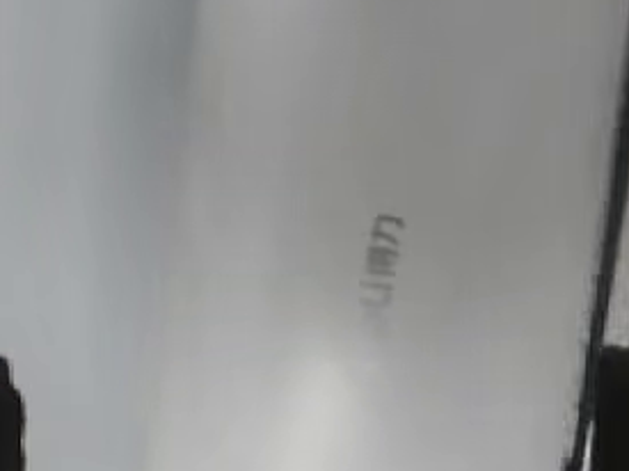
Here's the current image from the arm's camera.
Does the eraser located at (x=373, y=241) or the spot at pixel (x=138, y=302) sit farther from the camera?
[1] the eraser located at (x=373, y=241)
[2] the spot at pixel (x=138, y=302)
2
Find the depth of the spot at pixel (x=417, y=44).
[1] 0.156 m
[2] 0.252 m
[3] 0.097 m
1
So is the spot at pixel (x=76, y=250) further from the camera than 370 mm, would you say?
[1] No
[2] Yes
1
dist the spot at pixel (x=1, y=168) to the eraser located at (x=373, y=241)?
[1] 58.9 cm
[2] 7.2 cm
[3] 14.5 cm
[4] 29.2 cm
2
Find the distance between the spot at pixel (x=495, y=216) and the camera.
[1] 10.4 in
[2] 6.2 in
2
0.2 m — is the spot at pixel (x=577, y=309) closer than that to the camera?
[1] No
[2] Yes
2
